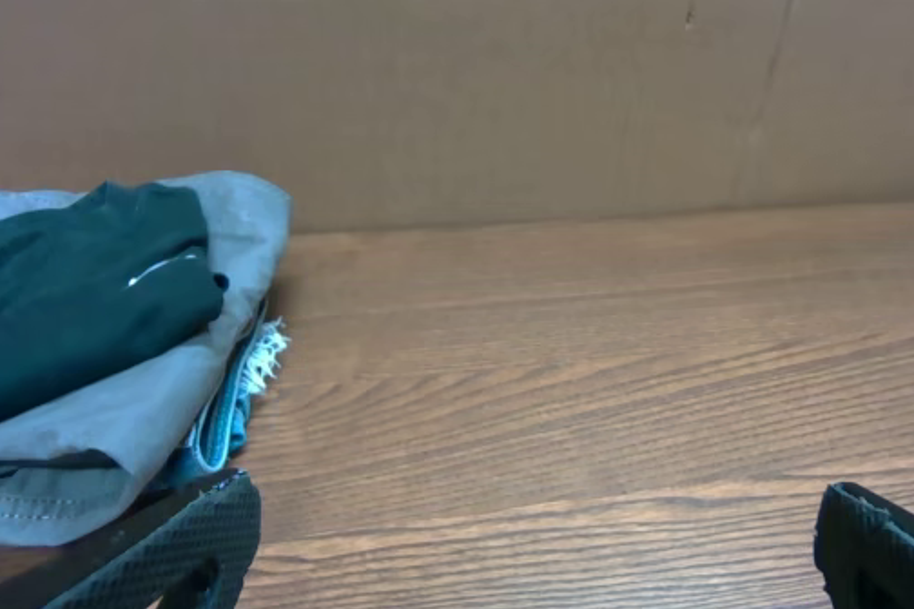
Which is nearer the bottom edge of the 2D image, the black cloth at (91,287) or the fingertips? The fingertips
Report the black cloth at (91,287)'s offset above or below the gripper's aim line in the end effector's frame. Down 5.2 cm
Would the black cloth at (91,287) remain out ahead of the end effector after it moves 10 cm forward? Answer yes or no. Yes
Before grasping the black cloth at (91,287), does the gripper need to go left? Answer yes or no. Yes
